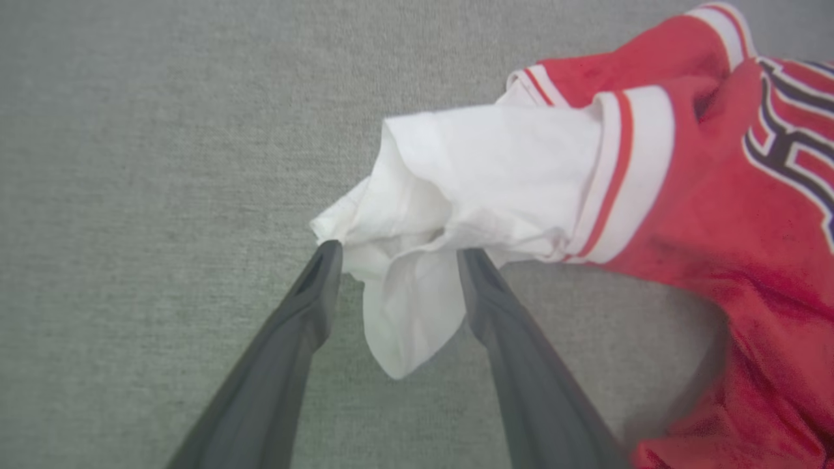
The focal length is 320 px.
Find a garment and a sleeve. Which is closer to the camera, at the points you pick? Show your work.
Garment: at (693, 204), depth ≈ 10.7 cm
Sleeve: at (699, 44), depth ≈ 13.2 cm
Depths: 10.7 < 13.2
Answer: garment
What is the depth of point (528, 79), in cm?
14.8
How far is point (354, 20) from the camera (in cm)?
15.9
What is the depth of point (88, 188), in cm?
12.2
